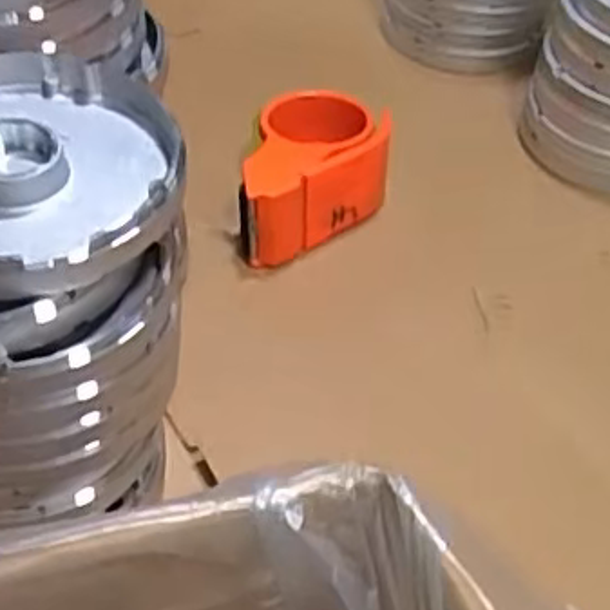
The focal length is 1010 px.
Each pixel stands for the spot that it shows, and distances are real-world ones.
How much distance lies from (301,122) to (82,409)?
339mm

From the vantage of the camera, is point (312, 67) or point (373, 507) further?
point (312, 67)

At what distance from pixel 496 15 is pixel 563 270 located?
0.806 ft

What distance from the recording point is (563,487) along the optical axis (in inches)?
23.74

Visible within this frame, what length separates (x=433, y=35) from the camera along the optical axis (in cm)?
83.2

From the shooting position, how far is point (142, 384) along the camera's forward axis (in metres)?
0.434

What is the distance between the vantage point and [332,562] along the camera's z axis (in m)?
0.296

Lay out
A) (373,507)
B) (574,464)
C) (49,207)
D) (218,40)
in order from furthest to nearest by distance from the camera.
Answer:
(218,40), (574,464), (49,207), (373,507)

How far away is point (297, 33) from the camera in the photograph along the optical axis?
2.890 ft

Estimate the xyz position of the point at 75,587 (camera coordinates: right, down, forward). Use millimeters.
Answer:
(-68, 84, 293)

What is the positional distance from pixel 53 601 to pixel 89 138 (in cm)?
22.0

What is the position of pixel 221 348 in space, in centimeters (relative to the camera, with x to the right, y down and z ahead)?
(-5.3, 2.8, 64.7)

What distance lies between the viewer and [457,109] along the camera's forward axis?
0.833 metres

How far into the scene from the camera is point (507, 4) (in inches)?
32.01

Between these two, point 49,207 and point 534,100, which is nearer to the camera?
point 49,207

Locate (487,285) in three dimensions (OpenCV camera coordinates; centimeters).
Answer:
(12.4, -1.3, 68.1)

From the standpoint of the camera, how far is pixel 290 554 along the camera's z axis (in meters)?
0.320

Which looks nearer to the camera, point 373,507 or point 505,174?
point 373,507

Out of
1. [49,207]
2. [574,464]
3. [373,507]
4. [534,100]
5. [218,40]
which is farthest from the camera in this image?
[218,40]

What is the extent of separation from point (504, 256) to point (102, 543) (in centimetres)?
46.7

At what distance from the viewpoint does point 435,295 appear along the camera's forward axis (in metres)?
0.678

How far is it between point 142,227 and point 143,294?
0.140 feet

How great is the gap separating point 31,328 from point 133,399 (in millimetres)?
64
